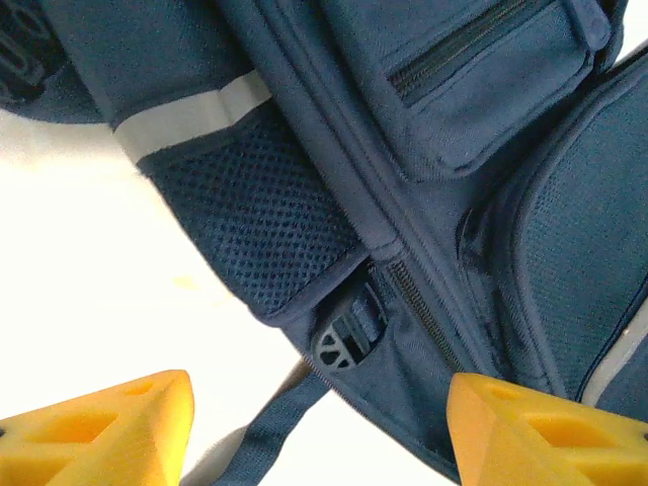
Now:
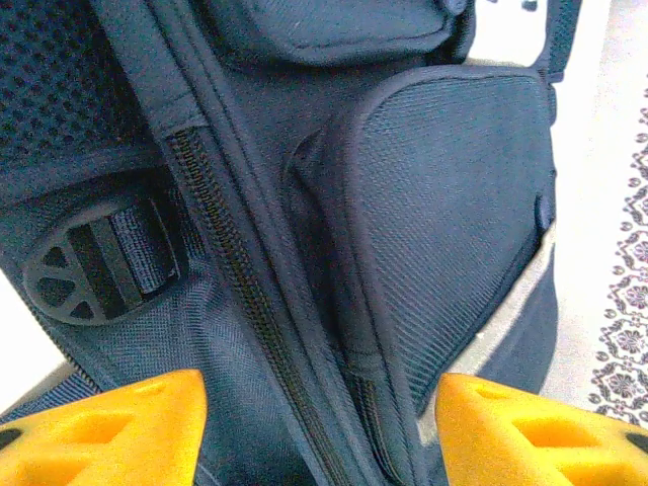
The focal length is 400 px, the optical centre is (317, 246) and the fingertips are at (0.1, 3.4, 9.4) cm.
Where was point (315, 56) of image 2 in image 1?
[473, 166]
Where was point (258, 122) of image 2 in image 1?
[436, 217]
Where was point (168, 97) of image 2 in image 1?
[385, 242]
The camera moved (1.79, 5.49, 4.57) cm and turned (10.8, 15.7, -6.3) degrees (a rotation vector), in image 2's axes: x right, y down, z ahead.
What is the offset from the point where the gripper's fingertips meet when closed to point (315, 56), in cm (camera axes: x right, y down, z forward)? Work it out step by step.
Same point in image 1: (473, 166)
Lens distortion: small
Without the rotation = (473, 166) rotated by (-10.8, -15.7, 6.3) degrees = (358, 256)
Shift in y = 256 - 56 = 200 px
Pixels from centre = 256 - 246 = 10 px
Depth = (focal length * move down - pixels from centre * move ahead) / shift = (400 * 5.49 - 10 * 4.57) / 200 = (2196 - 45.7) / 200 = 2150.3 / 200 = 10.8 cm
Right of the camera = (x - centre x) * depth / focal length = (315 - 317) * 10.8 / 400 = -0.1 cm
Down from the camera = (y - centre y) * depth / focal length = (56 - 246) * 10.8 / 400 = -5.1 cm
From the fingertips = (right, down, depth) - fingertips = (-0.1, -5.1, 10.8) - (0.1, 3.4, 9.4) = (-0.2, -8.5, 1.4) cm
Between the fingers? no
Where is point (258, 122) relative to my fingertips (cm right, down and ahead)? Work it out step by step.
Same point in image 1: (436, 217)
Lens distortion: small
Without the rotation = (436, 217) rotated by (-10.8, -15.7, 6.3) degrees = (322, 299)
Shift in y = 299 - 122 = 177 px
Pixels from centre = 299 - 246 = 53 px
Depth = (focal length * move down - pixels from centre * move ahead) / shift = (400 * 5.49 - 53 * 4.57) / 177 = (2196 - 242.21) / 177 = 1953.79 / 177 = 11.0 cm
Right of the camera = (x - centre x) * depth / focal length = (258 - 317) * 11.0 / 400 = -1.6 cm
Down from the camera = (y - centre y) * depth / focal length = (122 - 246) * 11.0 / 400 = -3.4 cm
From the fingertips = (right, down, depth) - fingertips = (-1.6, -3.4, 11.0) - (0.1, 3.4, 9.4) = (-1.7, -6.8, 1.6) cm
Between the fingers? no
